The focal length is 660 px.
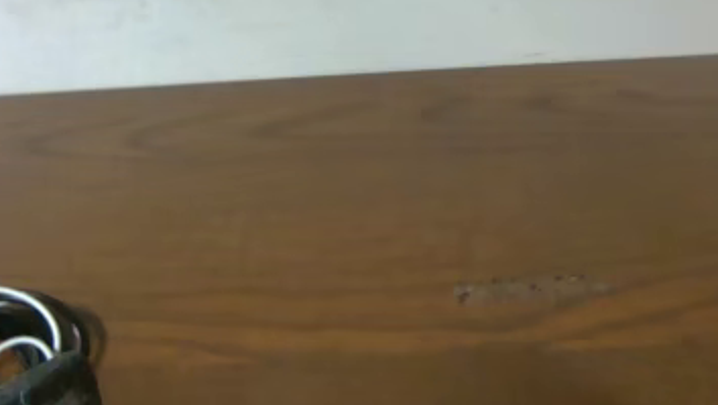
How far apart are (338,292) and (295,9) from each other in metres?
0.301

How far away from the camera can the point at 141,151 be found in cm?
52.4

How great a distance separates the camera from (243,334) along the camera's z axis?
345 mm

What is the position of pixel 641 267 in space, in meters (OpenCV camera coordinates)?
(0.155, 0.036, 0.351)

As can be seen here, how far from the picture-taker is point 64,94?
2.083 feet

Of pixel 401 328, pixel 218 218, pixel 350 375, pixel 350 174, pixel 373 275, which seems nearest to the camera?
pixel 350 375

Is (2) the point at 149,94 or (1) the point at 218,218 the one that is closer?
(1) the point at 218,218

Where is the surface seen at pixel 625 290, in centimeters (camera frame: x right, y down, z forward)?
(14.1, 4.6, 33.9)

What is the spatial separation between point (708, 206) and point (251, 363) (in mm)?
284

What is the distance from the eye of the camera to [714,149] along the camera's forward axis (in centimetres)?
44.1

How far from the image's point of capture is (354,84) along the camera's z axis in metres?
0.590

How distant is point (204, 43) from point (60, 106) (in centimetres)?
14.3

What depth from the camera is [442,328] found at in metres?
0.333

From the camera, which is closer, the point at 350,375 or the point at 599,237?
the point at 350,375

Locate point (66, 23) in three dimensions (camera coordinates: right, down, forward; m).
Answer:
(-0.258, -0.159, 0.601)

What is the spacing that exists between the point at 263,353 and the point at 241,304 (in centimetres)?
4.1

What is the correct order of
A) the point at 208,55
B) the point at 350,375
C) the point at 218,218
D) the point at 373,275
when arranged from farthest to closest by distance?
the point at 208,55
the point at 218,218
the point at 373,275
the point at 350,375

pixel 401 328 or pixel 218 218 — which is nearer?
pixel 401 328

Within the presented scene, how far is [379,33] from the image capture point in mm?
575

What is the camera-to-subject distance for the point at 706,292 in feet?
1.085

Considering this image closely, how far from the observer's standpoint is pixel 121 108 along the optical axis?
23.43 inches

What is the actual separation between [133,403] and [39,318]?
0.212 ft

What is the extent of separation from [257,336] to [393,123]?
0.236m
